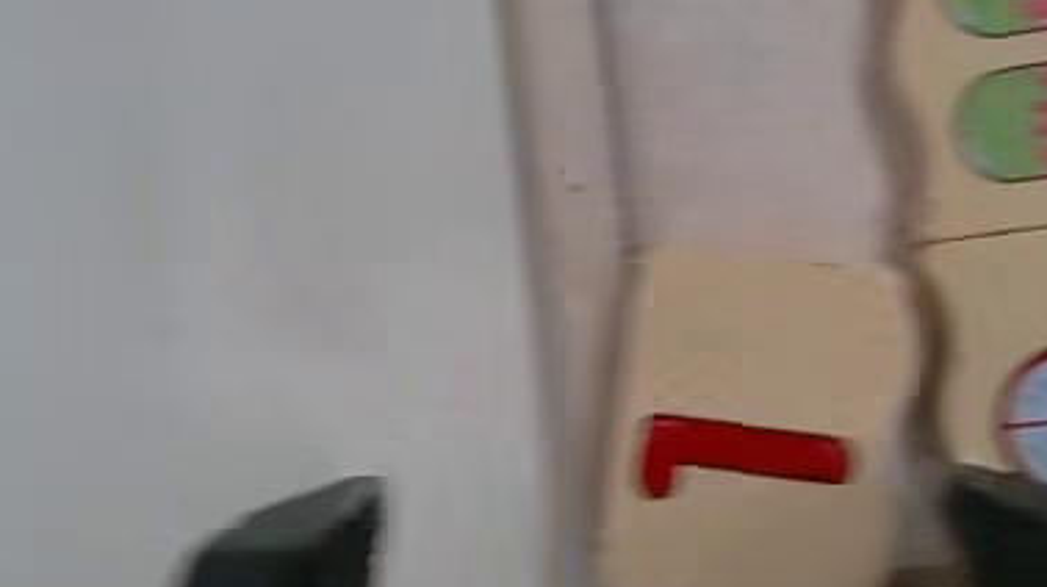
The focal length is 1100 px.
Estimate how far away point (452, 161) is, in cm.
11.5
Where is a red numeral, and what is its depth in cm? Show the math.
Position in the image: (679, 438)
Opposite edges: (641, 456), (848, 456)
Size in the image = 848 - 641 = 207 px
Real size ~ 2.1 cm
Depth = focal length * real size / size in the image = 1100 * 2.1 / 207 = 11.2 cm
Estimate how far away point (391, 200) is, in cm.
11.6
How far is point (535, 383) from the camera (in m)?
0.114
